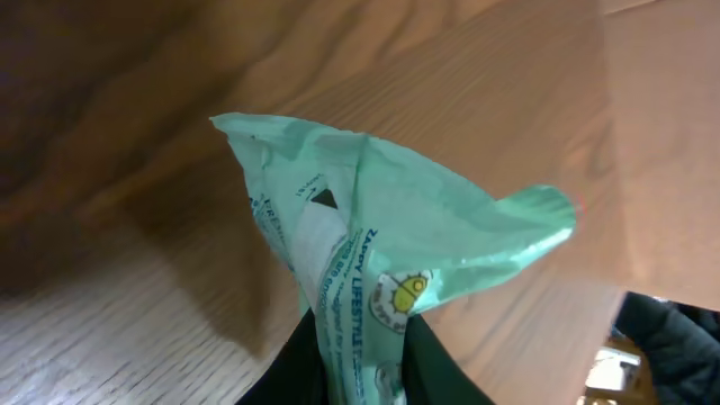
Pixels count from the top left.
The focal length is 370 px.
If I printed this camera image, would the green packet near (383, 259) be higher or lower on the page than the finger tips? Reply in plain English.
In the camera image, the green packet near (383, 259) appears higher than the finger tips.

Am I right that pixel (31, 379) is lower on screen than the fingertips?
Yes.

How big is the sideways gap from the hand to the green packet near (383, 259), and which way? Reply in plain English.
About 0.006 meters right.

